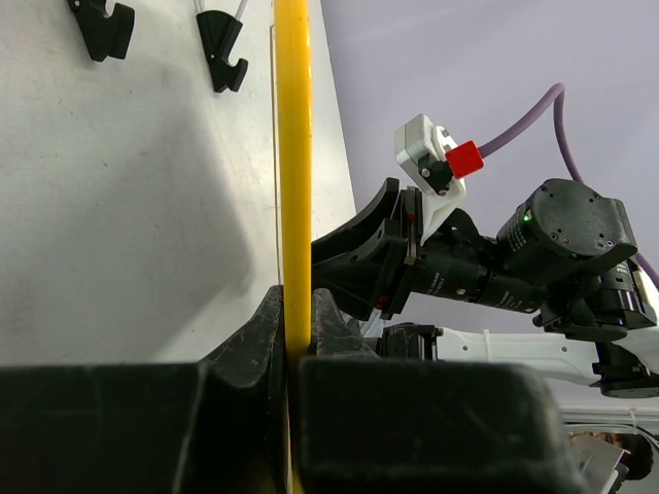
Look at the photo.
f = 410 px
If you measured from the camera, would the spot at column 555, row 250 or the spot at column 577, row 373 be closer? Tell me briefly.
The spot at column 555, row 250 is nearer the lens.
How far away from the viewer does the spot at column 401, row 266 sit? Tell me briefly.
Maybe 29.9 cm.
The spot at column 611, row 357 is further than the spot at column 35, row 219 by how much? Tell me briefly.
Close to 26.5 cm.
